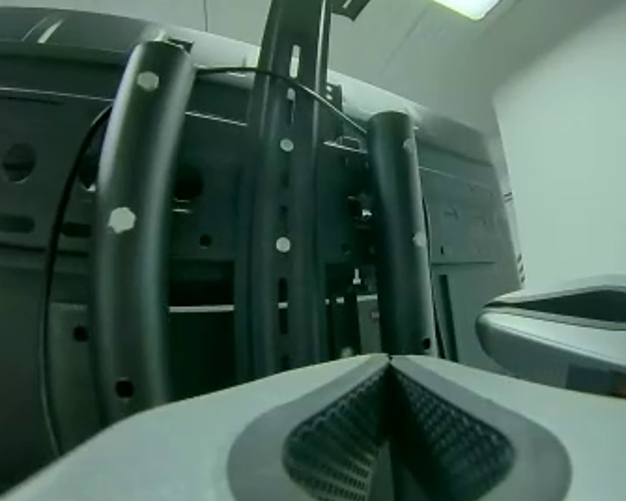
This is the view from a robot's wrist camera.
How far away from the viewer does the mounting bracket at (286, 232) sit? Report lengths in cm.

23.4 centimeters

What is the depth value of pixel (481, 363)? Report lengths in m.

0.402 meters

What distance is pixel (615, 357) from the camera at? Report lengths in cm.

6.5 centimeters

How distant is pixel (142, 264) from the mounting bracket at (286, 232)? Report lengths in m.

0.111 meters

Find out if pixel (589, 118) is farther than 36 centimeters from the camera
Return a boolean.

True

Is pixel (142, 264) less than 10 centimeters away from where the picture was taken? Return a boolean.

False

